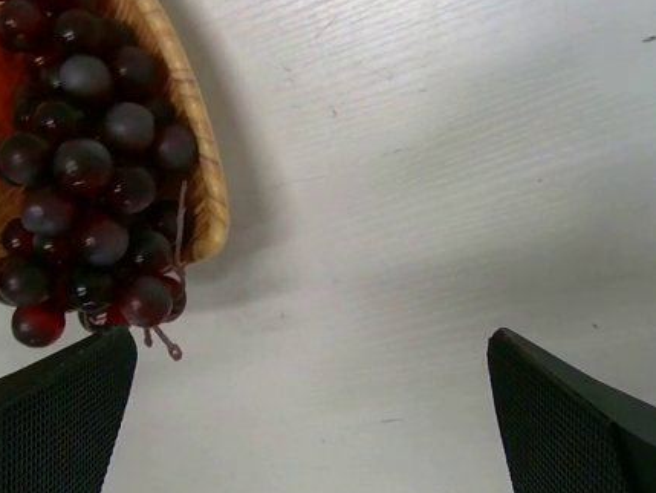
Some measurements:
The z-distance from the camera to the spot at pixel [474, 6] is 235 millimetres.
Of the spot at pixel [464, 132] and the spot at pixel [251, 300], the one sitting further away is the spot at pixel [251, 300].
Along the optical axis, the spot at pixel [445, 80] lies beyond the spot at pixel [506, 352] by 114 millimetres.
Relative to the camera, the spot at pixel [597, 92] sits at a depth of 230 millimetres.
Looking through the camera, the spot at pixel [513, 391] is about 129 millimetres away.
